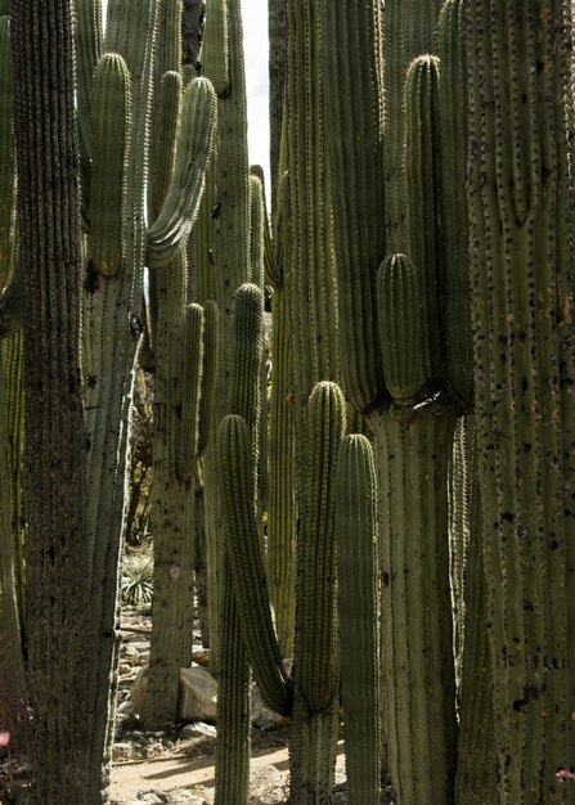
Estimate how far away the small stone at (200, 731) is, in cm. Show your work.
Endpoints: (180, 729), (216, 731)
Real size: about 25.1 cm
Apparent size = sqrt((216 - 180)^2 + (731 - 729)^2) = 36 px
Focal length: about 1170 px
Distance from the camera = focal length * real size / apparent size = 1170 * 25.1 / 36 = 815.8 cm
